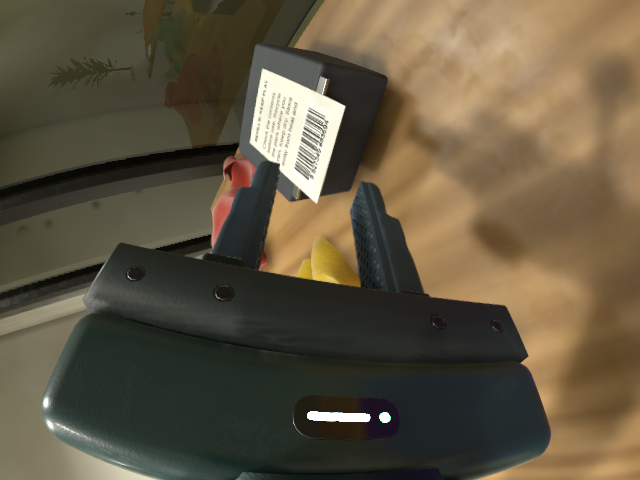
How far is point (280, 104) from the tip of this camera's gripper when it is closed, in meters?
0.117

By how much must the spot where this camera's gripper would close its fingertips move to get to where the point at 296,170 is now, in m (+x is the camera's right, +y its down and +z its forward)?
(-0.017, -0.028, 0.079)

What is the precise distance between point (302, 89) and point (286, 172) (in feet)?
0.230

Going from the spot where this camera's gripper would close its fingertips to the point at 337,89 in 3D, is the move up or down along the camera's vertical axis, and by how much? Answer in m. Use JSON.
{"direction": "up", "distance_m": 0.084}

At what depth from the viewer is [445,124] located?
0.197 m

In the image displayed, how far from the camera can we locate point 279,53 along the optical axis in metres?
0.210

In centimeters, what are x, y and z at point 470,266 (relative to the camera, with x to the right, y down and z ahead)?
(11.7, 2.1, 21.0)

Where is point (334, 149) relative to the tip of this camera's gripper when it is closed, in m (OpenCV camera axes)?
(0.014, -0.049, 0.090)

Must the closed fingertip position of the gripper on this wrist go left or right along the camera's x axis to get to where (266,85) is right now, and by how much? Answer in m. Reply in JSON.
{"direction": "left", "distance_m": 0.045}

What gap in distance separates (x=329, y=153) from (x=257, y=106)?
0.356 feet

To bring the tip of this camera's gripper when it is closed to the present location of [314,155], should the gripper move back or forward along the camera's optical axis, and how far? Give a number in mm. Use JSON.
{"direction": "forward", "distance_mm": 58}

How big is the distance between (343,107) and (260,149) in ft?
0.379

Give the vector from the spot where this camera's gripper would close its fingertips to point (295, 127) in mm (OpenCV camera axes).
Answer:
(-17, -60, 66)

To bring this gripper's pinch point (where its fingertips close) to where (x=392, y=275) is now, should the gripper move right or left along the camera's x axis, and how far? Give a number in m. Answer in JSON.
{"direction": "right", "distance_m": 0.026}

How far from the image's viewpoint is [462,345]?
63 mm

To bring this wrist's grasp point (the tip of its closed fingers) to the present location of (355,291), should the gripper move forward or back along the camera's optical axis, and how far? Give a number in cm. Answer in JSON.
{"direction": "back", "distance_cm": 8.2}

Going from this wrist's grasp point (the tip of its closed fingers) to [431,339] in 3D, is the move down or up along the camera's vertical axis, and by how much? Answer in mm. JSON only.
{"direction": "down", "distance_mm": 49}

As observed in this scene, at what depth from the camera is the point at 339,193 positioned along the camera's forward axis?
30.9 centimetres

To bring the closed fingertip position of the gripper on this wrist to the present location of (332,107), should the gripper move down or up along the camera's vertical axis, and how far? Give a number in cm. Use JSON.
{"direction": "up", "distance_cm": 6.0}

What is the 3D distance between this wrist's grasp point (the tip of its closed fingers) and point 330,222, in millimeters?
182
